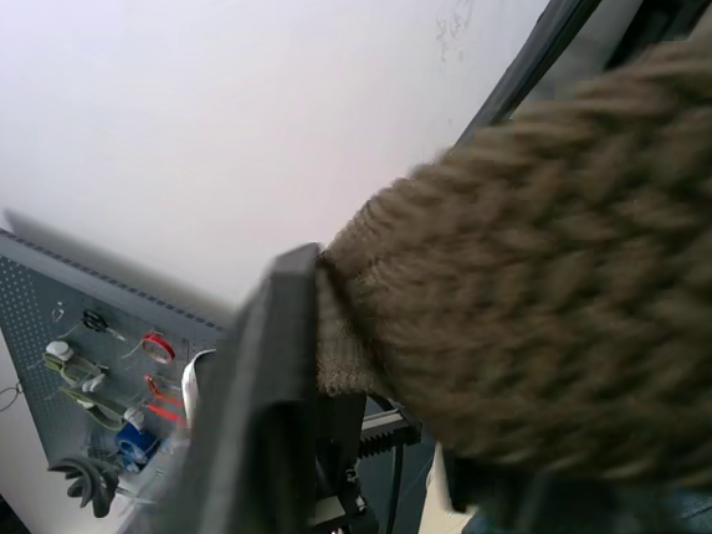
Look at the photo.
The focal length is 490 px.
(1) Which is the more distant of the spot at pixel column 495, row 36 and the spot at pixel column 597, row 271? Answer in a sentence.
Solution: The spot at pixel column 495, row 36 is further.
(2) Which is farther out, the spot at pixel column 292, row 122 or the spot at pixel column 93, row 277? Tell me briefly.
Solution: the spot at pixel column 93, row 277
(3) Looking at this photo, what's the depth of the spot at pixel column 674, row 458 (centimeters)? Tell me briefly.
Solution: Around 8.0 cm.
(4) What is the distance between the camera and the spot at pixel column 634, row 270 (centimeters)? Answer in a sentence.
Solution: The depth is 7.0 cm.
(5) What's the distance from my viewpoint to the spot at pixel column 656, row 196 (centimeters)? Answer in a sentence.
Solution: It's about 6.3 cm away.
